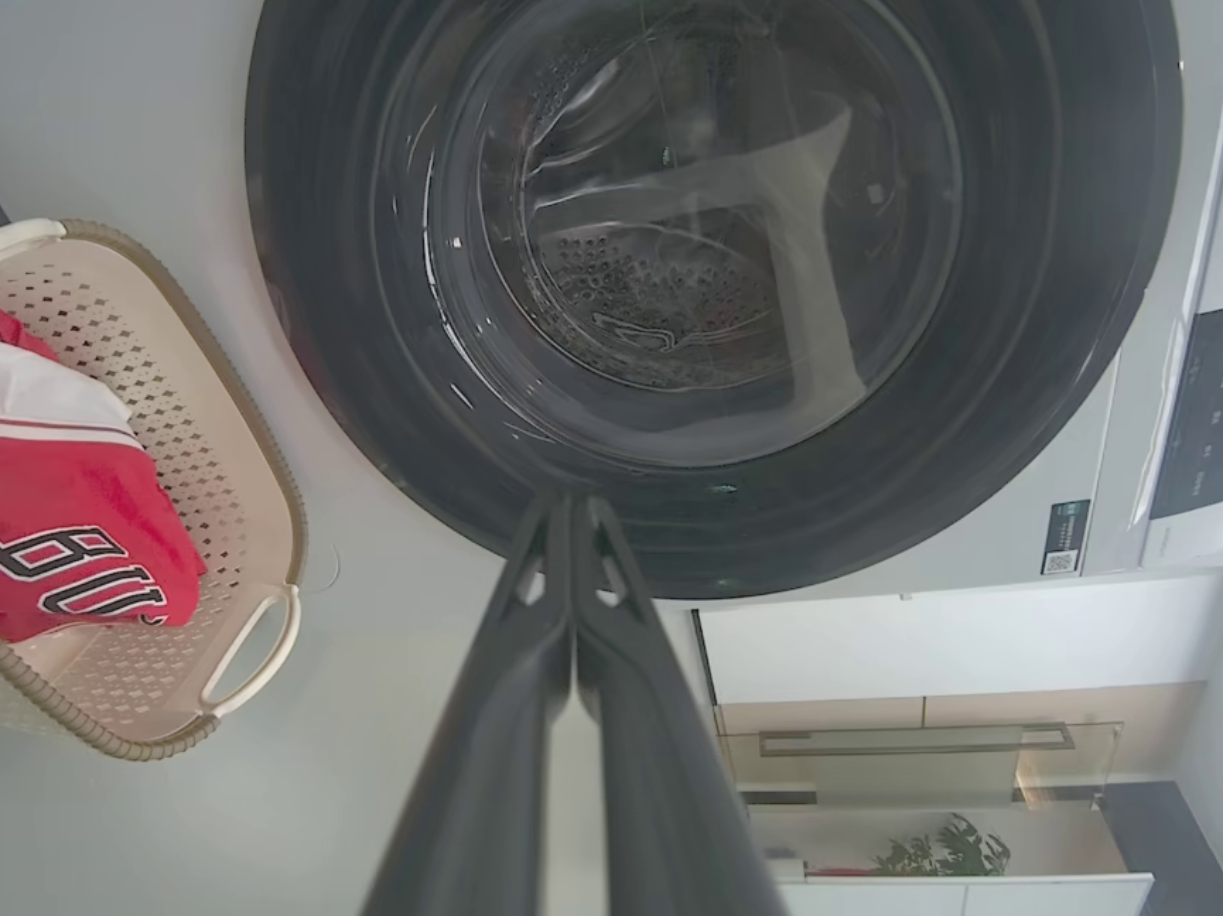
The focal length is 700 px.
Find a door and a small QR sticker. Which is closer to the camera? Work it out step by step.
Door: pixel (331, 183), depth ≈ 36.4 cm
Small QR sticker: pixel (1065, 537), depth ≈ 41.7 cm
Compare the depths: 36.4 < 41.7
Answer: door
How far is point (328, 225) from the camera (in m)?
0.37
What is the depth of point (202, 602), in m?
0.46
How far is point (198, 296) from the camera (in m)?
0.43
